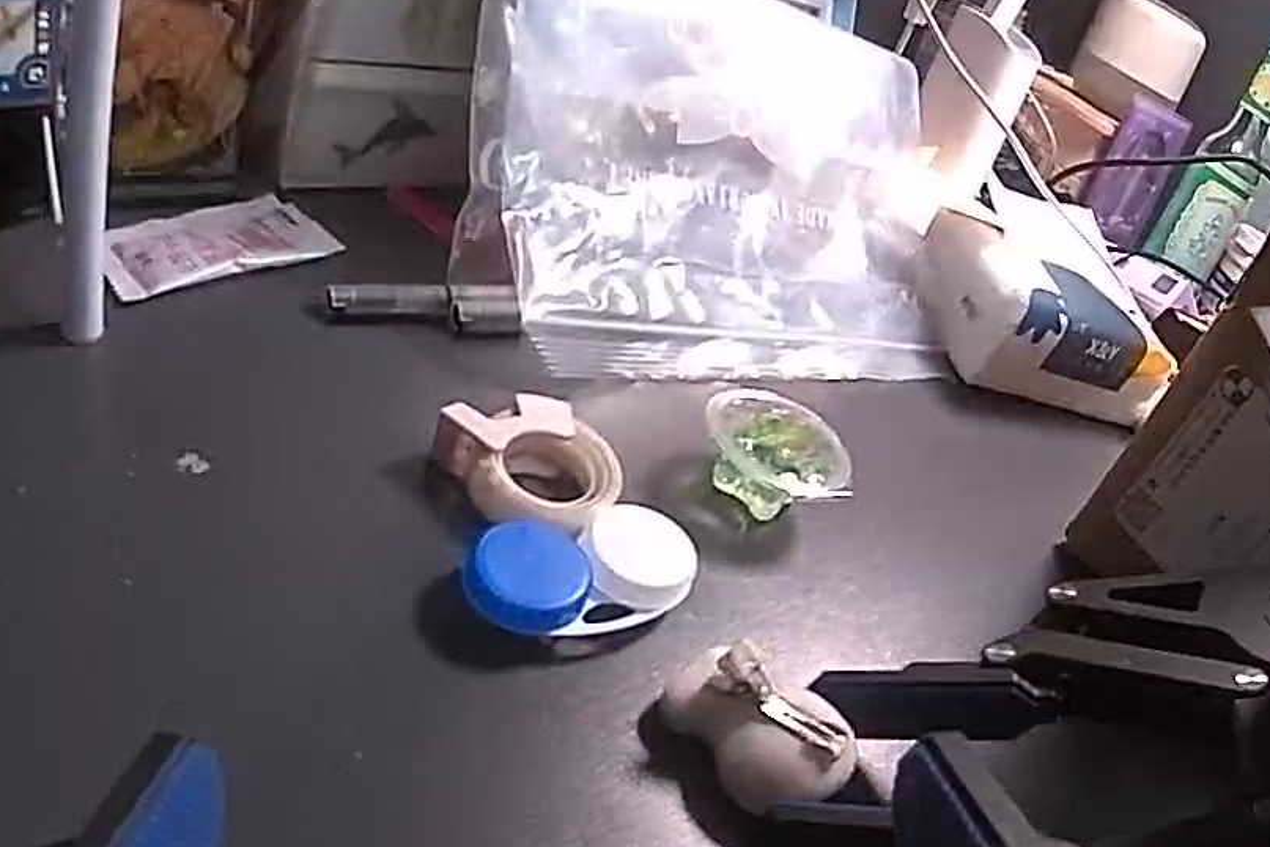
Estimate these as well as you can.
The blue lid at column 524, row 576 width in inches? around 1 inch
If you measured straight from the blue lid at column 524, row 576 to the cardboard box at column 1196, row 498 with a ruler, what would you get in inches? around 9 inches
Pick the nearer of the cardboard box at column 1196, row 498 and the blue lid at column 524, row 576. the blue lid
